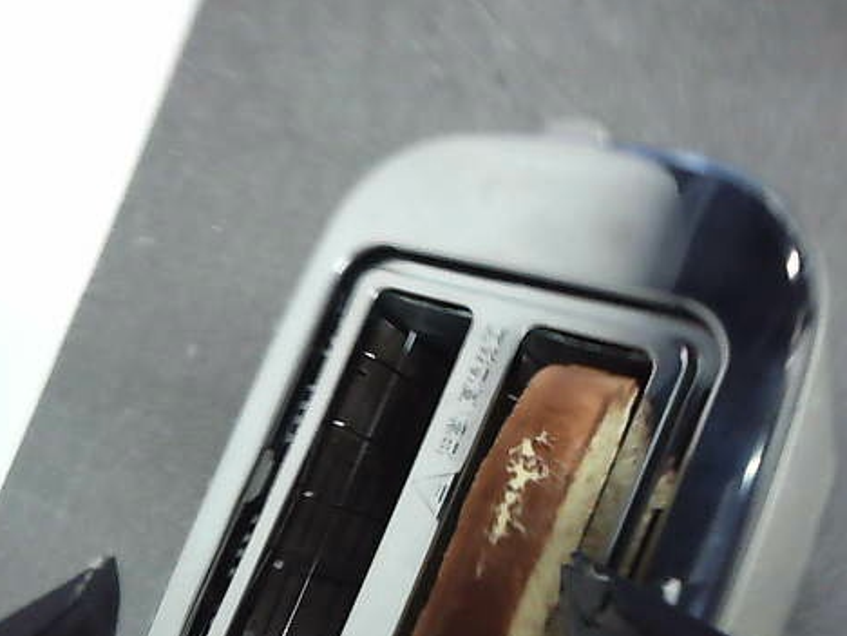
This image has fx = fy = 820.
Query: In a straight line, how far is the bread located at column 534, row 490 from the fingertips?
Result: 4.9 cm.
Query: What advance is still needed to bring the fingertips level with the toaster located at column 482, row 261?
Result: 13.5 cm.
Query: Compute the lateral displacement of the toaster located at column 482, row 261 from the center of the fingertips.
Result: 4.3 cm right.
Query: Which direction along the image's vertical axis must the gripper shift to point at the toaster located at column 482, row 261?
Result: Up.
